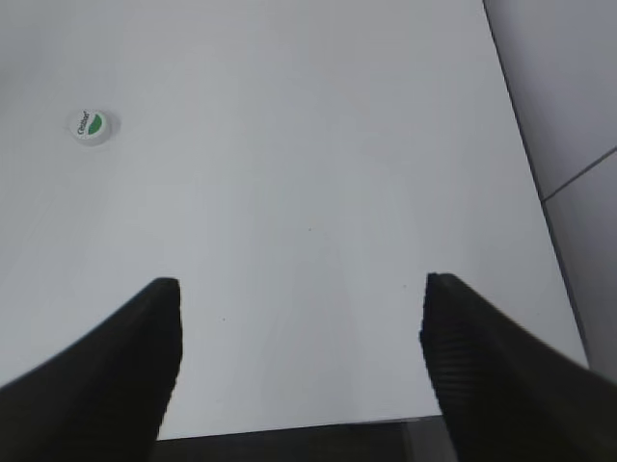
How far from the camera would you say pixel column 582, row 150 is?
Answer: Estimated at 0.436 m.
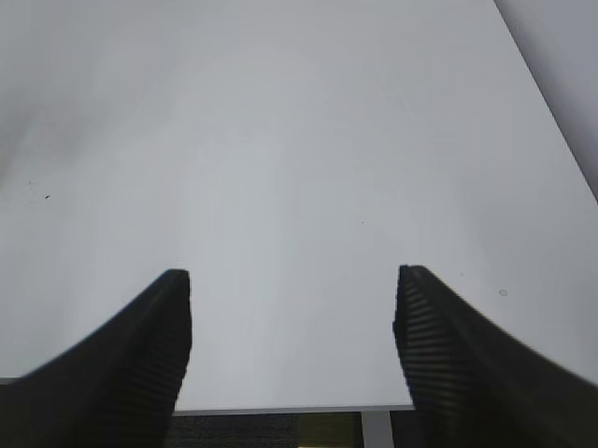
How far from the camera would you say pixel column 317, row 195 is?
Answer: Estimated at 0.427 m.
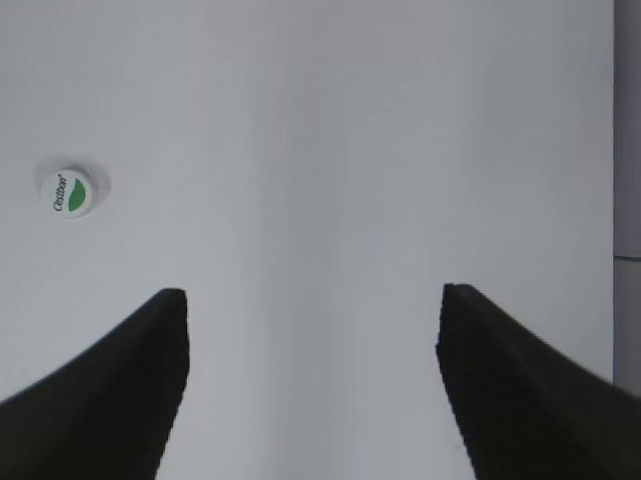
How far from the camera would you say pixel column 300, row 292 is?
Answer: Estimated at 0.349 m.
